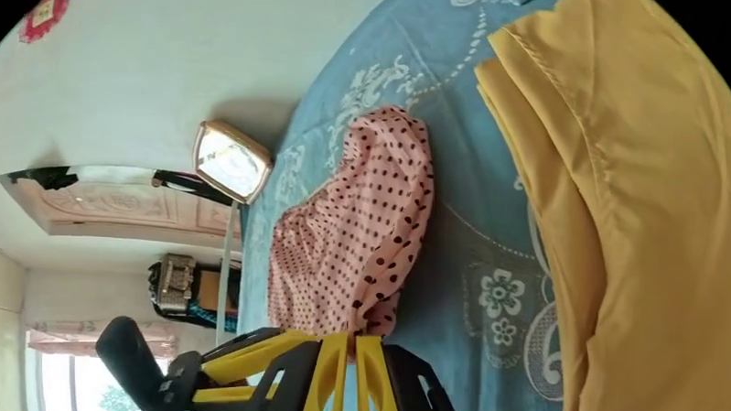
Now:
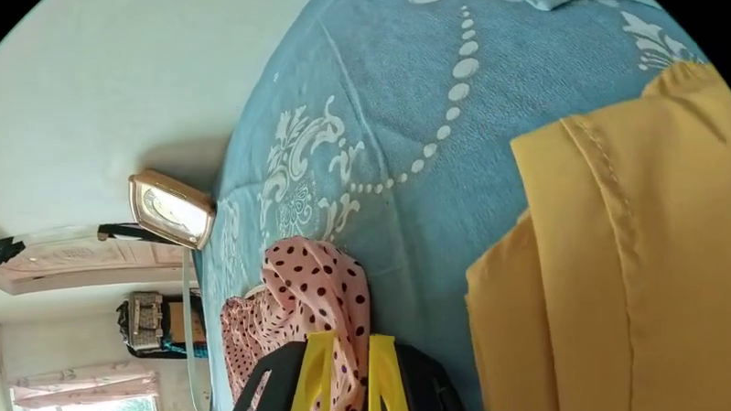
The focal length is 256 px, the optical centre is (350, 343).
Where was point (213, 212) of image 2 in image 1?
[272, 165]
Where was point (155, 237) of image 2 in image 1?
[208, 190]
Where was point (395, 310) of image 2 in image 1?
[442, 133]
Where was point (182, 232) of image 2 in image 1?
[235, 187]
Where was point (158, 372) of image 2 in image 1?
[179, 337]
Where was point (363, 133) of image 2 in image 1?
[422, 68]
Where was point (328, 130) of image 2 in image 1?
[397, 72]
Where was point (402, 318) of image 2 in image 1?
[446, 134]
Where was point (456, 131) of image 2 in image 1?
[473, 57]
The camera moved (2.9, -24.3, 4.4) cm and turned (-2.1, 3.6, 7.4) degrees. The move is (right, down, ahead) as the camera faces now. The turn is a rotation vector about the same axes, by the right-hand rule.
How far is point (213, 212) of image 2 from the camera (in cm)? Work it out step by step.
In image 1: (272, 165)
Lens distortion: too large to triangulate
Estimated depth ≈ 81.8 cm
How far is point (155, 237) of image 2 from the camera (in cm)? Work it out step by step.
In image 1: (208, 190)
Lens distortion: too large to triangulate
Estimated depth ≈ 112.0 cm
